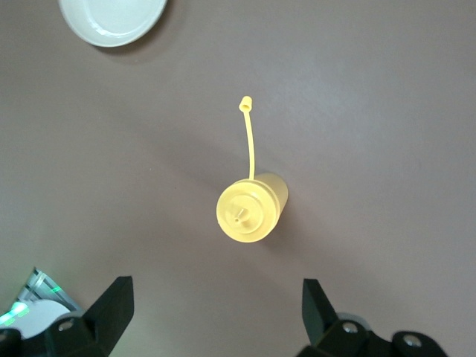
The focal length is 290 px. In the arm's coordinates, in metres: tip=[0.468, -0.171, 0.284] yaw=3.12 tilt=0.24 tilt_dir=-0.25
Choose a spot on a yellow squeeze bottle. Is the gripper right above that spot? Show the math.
Yellow squeeze bottle: pixel (250, 206)
Spot straight below the gripper: (255, 233)
Offset right in the image ≈ -0.005 m
Offset up in the image ≈ 0.027 m
Image right, in the arm's axes = (cos(yaw), sin(yaw)) = (cos(3.12), sin(3.12)) = (-1.000, 0.022)
Image up, in the arm's axes = (-sin(yaw), cos(yaw)) = (-0.022, -1.000)
Move = offset right * image right + offset up * image up = -0.005 * (-1.000, 0.022) + 0.027 * (-0.022, -1.000) = (0.004, -0.027) m
New position = tip + move = (0.468, -0.171) + (0.004, -0.027) = (0.472, -0.198) m
Distance to move = sqrt(0.004^2 + (-0.027)^2) = 0.027 m
Lined up (within 0.02 m)? 0.027 >= 0.02, so no
